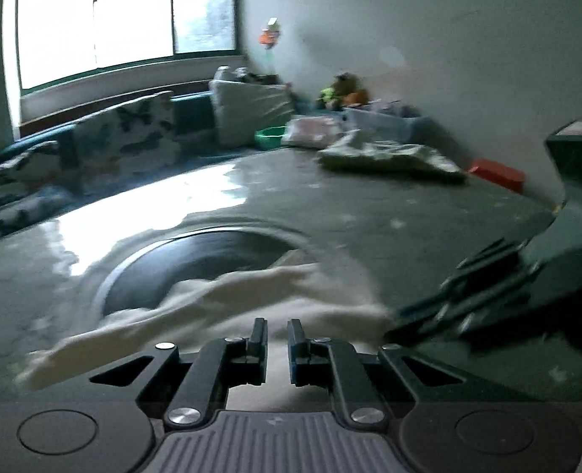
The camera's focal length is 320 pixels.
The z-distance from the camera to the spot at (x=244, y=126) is 1.91m.
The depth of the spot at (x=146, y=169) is 1.58m.
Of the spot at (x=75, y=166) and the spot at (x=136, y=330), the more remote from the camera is the spot at (x=75, y=166).
